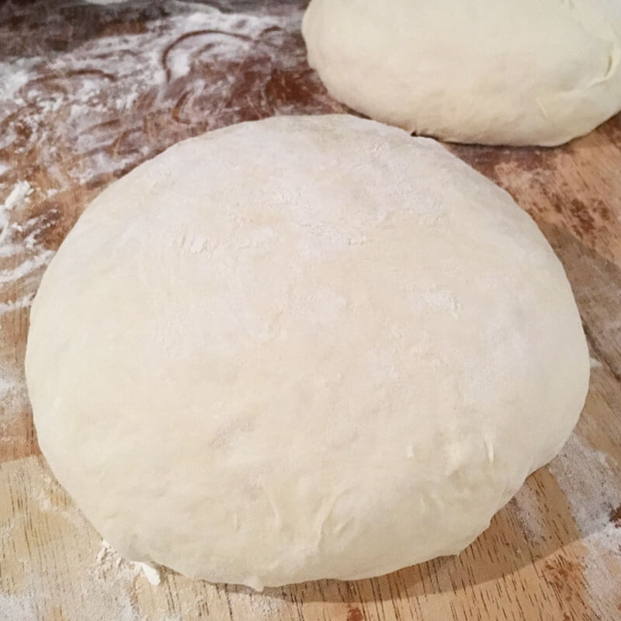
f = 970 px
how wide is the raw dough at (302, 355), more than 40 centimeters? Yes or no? No
